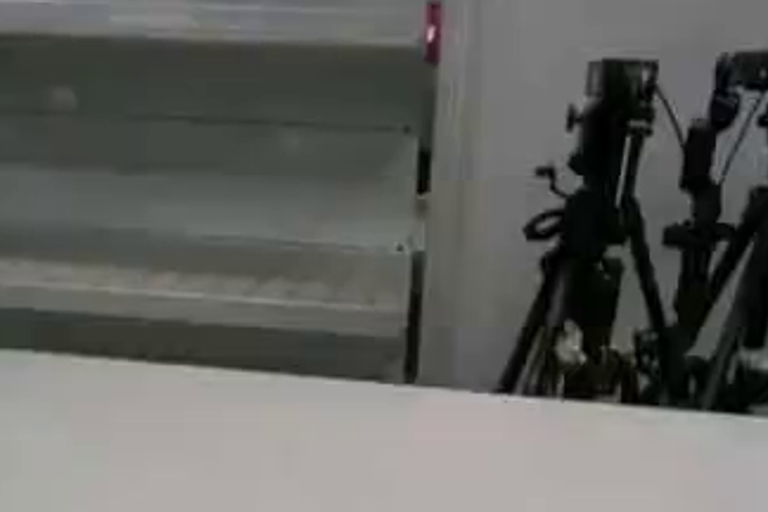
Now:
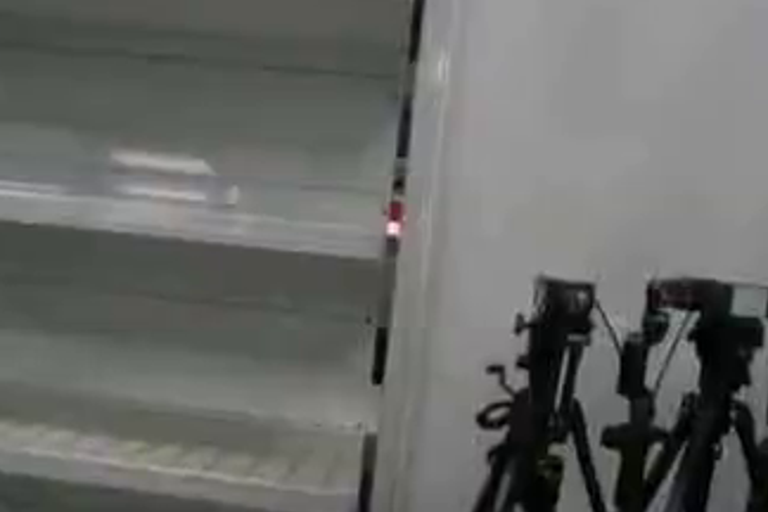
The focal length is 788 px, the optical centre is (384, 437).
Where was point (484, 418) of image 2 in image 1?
[533, 229]
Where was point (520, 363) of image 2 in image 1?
[571, 165]
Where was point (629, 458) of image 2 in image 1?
[691, 260]
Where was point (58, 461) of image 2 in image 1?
[94, 295]
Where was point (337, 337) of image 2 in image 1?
[375, 151]
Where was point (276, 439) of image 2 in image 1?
[315, 264]
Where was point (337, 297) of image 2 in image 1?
[370, 104]
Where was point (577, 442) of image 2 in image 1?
[634, 247]
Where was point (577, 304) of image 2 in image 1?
[639, 85]
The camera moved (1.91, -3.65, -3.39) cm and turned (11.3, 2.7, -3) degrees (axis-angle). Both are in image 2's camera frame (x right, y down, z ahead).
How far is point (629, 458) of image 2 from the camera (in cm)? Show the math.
Match in image 1: (691, 260)
Lens distortion: small
With the camera's turn undone = (691, 260) rotated by (-11.3, -2.7, 3) degrees = (647, 434)
Parallax in y = 434 - 458 = -24 px
Pixels from centre = 434 - 437 = -3 px
Depth = (focal length * move down - pixels from centre * move ahead) / parallax = (788 * (-3.65) - (-3) * (-3.39)) / (-24) = (-2876.2 - 10.17) / (-24) = -2886.37 / (-24) = 120.3 cm
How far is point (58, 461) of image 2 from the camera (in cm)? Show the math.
Match in image 1: (94, 295)
Lens distortion: small
With the camera's turn undone = (94, 295) rotated by (-11.3, -2.7, 3) degrees = (60, 435)
Parallax in y = 435 - 461 = -26 px
Pixels from centre = 435 - 437 = -2 px
Depth = (focal length * move down - pixels from centre * move ahead) / parallax = (788 * (-3.65) - (-2) * (-3.39)) / (-26) = (-2876.2 - 6.78) / (-26) = -2882.98 / (-26) = 110.9 cm
